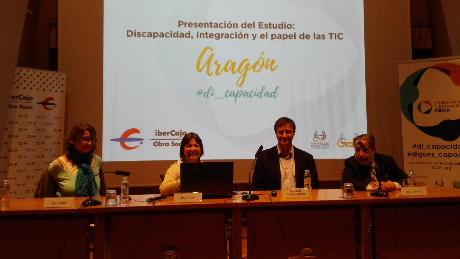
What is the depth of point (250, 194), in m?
2.921
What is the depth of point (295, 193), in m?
2.991
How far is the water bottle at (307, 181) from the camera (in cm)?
321.5
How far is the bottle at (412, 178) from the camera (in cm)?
323.6
